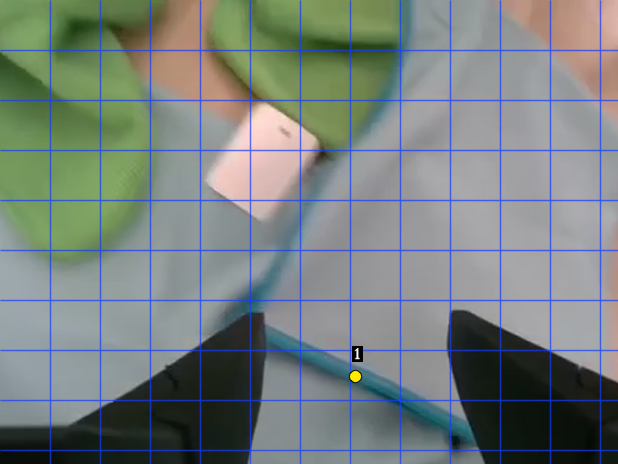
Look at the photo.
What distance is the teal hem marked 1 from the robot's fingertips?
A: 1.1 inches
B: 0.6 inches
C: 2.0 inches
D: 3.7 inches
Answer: D
